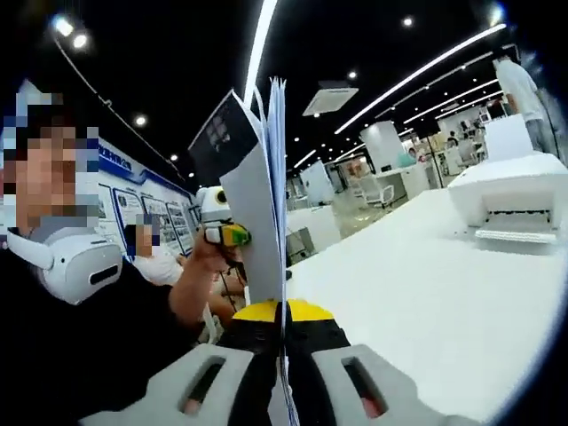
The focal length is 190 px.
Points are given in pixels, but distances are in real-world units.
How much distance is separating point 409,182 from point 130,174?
186.25 inches

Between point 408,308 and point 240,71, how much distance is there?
114.12 inches

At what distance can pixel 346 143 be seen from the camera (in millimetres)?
5486

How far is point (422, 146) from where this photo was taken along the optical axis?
326.8 cm

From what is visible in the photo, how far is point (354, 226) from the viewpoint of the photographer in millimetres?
3515

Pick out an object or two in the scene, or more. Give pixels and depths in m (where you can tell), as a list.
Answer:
- bench [426, 284]: 0.277 m
- printer [506, 204]

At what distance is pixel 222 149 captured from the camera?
3.038 ft

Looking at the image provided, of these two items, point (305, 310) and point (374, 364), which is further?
point (305, 310)

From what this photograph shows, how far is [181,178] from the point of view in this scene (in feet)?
15.30

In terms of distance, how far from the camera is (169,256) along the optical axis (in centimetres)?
120.9

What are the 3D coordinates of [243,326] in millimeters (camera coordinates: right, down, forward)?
(-19, 53, 77)

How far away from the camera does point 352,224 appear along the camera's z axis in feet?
12.19

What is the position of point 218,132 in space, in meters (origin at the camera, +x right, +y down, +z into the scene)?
(-0.343, -0.443, 0.886)

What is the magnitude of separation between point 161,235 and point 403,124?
24.387 ft

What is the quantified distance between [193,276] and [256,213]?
0.872 ft

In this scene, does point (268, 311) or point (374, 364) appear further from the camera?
point (268, 311)

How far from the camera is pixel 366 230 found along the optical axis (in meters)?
0.78

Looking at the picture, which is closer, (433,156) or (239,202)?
(239,202)
